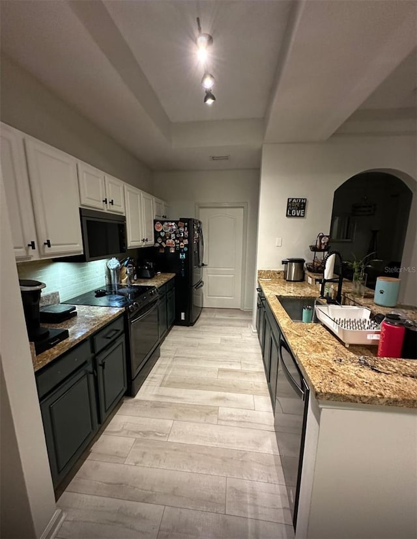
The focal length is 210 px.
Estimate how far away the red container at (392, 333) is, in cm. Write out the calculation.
Edge pixels: (395, 314), (388, 358)
Real span ≈ 21.9 cm
Apparent span = √((395 − 388)² + (358 − 314)²) = 45 px
Distance = focal length × real span / apparent span = 210 × 21.9 / 45 = 102.2 cm
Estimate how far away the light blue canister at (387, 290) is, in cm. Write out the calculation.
Edge pixels: (388, 276), (384, 306)
Real span ≈ 21.2 cm
Apparent span = √((388 − 384)² + (306 − 276)²) = 30 px
Distance = focal length × real span / apparent span = 210 × 21.2 / 30 = 148.4 cm
